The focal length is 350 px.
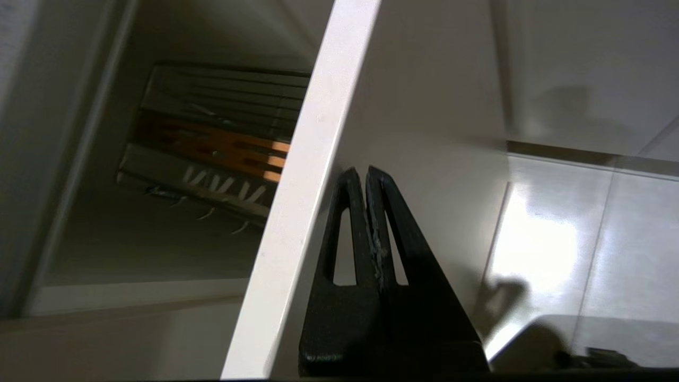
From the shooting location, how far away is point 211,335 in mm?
359

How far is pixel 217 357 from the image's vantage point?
0.372 meters

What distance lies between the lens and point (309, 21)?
1.292 feet

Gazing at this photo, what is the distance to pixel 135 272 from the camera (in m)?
0.304

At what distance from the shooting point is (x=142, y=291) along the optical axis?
11.79 inches

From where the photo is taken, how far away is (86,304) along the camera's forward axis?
0.845 feet

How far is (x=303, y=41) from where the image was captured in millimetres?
398
